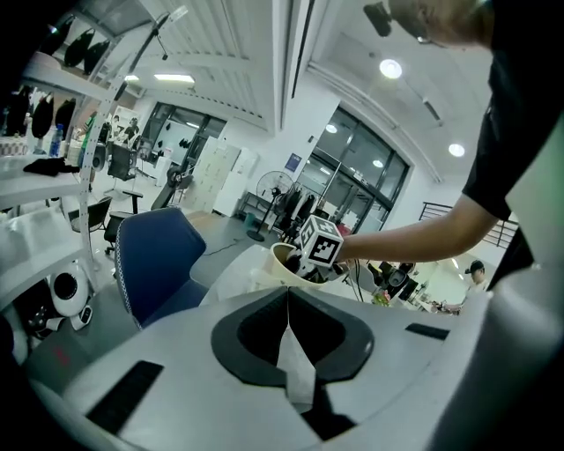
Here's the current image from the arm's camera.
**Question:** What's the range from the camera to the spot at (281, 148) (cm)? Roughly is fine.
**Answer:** approximately 325 cm

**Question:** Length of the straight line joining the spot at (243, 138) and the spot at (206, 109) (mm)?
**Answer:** approximately 1590 mm

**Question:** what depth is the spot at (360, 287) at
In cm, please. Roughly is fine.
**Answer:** approximately 156 cm

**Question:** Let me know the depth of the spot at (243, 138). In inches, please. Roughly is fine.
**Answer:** approximately 122 in

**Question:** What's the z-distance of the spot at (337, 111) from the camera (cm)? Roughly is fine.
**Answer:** approximately 340 cm

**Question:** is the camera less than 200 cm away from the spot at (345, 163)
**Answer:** no

